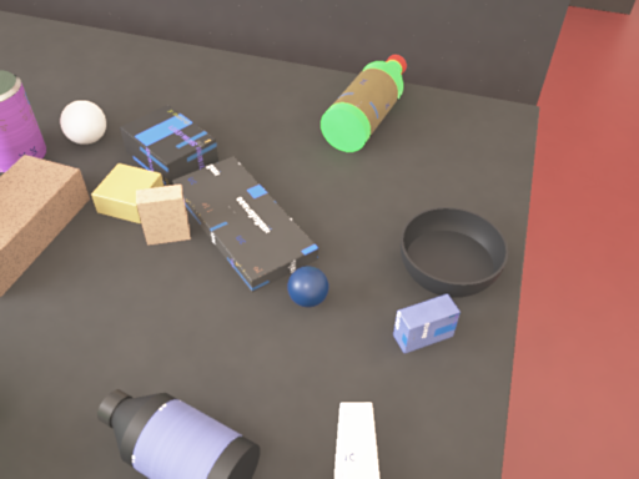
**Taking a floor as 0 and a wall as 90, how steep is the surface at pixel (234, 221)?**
0 degrees

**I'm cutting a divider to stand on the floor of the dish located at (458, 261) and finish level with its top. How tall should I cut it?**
2.9 cm

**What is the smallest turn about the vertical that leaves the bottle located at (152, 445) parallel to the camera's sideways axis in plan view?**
29 degrees

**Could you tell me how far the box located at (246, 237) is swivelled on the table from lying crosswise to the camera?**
55 degrees

